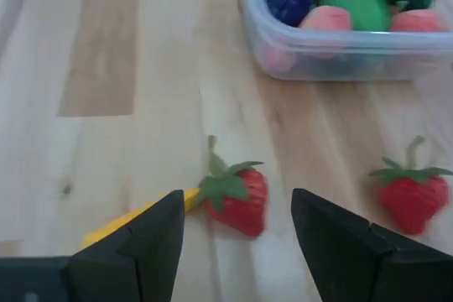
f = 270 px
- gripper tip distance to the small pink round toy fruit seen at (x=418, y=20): 17.0 cm.
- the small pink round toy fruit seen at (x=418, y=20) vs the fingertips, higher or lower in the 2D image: Higher.
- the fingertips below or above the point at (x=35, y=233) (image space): Above.
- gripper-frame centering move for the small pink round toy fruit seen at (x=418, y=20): 12.0 cm to the right, 7.4 cm up.
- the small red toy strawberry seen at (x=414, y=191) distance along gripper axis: 2.8 cm.
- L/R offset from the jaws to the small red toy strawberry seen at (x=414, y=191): 9.3 cm to the right.
